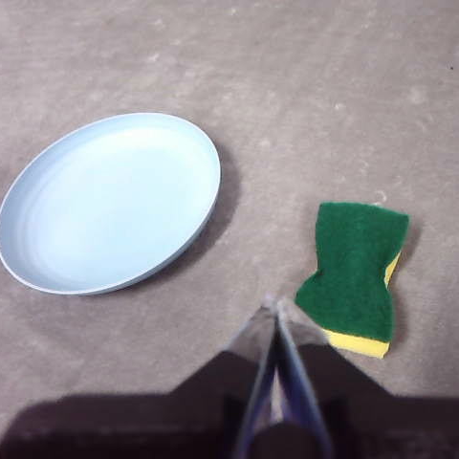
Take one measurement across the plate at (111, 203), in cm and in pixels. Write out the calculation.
Actual size ≈ 19.6 cm
Edges: (0, 259), (216, 151)
Size in pixels = sqrt((216 - 0)^2 + (259 - 151)^2) = 241 px
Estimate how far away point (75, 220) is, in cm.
39.1
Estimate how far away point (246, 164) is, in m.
0.411
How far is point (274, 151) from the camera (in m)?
0.416
